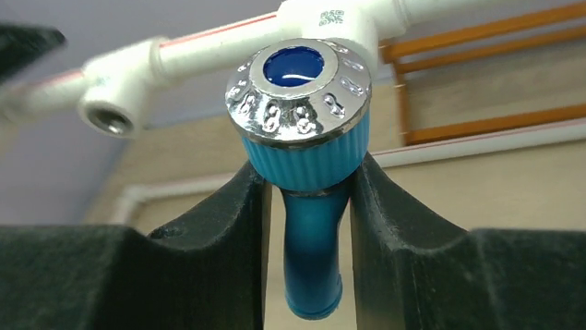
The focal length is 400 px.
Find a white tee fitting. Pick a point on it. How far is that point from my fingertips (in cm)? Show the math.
Where the fingertips would meet: pixel (311, 155), depth ≈ 15.0 cm
White tee fitting: pixel (125, 75), depth ≈ 24.6 cm
Ahead = object depth - fingertip depth = 24.6 - 15.0 = 9.6 cm
Right of the fingertips ≈ -11.6 cm
Down from the fingertips ≈ -4.0 cm
Total distance = √(ahead² + right² + down²) = √(9.6² + (-11.6)² + (-4.0)²) = 15.6 cm
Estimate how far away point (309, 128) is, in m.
0.088
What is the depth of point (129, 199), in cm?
78.1
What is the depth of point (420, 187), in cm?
55.5
